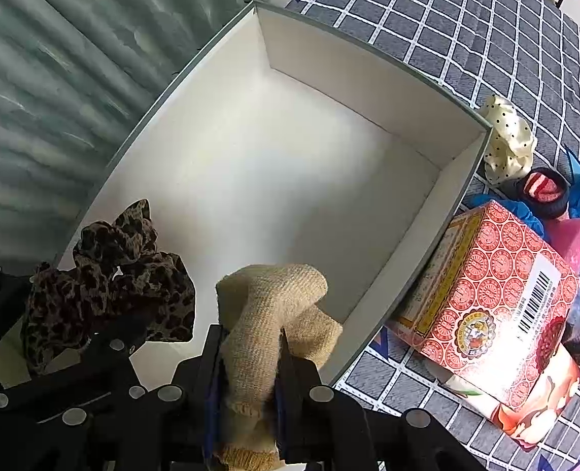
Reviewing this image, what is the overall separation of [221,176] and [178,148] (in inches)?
1.93

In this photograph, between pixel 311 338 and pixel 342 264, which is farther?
pixel 342 264

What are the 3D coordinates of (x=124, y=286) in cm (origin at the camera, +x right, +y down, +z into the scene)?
(-7.7, 2.4, 13.0)

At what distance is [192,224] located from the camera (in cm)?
27.4

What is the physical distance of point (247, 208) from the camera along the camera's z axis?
0.272 metres

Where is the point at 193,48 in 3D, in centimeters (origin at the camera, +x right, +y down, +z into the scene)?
(-27.7, -58.1, 80.6)

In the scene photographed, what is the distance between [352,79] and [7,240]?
2.696 feet

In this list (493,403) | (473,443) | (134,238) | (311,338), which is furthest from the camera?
(473,443)

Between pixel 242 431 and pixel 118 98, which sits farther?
pixel 118 98

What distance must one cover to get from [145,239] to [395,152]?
22.4 centimetres

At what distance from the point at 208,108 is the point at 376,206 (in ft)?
0.542

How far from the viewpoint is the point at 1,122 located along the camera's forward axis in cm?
40.6

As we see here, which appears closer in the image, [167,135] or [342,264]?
[167,135]

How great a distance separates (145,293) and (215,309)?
129mm

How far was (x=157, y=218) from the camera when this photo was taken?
0.276 meters

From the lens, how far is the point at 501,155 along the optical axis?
227mm

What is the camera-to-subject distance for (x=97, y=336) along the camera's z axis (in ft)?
0.383

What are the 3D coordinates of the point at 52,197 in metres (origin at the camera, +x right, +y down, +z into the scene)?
(-0.632, -0.114, 0.658)

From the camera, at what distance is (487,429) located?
0.230 metres

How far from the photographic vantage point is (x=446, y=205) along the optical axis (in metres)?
0.182

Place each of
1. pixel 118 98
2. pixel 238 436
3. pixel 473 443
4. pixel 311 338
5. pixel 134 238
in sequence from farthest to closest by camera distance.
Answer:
pixel 118 98 → pixel 473 443 → pixel 134 238 → pixel 311 338 → pixel 238 436

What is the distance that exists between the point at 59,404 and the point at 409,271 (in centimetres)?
18.5

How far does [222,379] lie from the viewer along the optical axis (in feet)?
0.280
